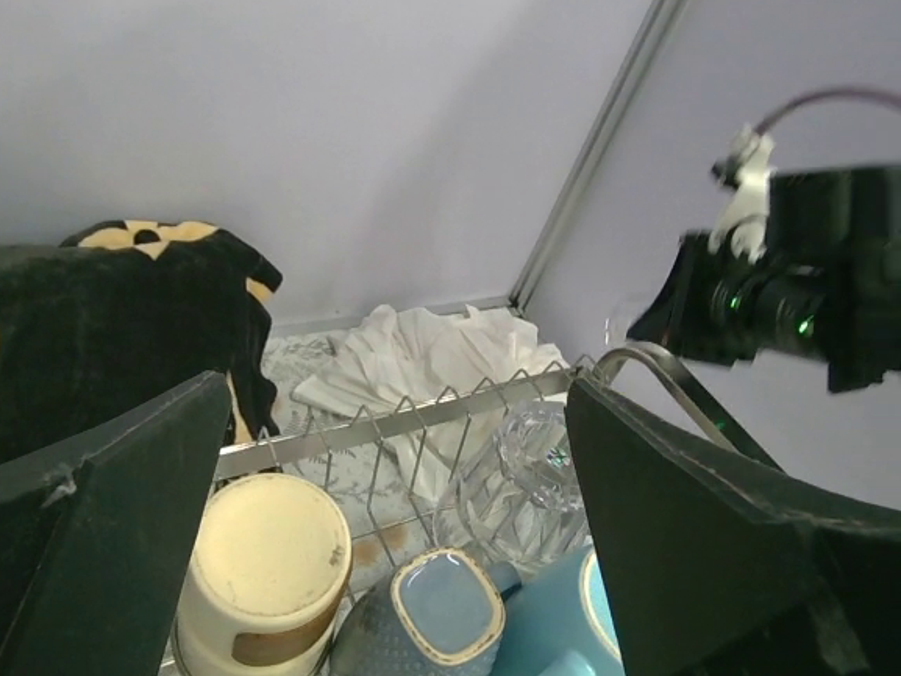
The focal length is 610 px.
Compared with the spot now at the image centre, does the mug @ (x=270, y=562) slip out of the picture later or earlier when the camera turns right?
earlier
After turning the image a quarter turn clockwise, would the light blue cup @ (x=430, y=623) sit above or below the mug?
below
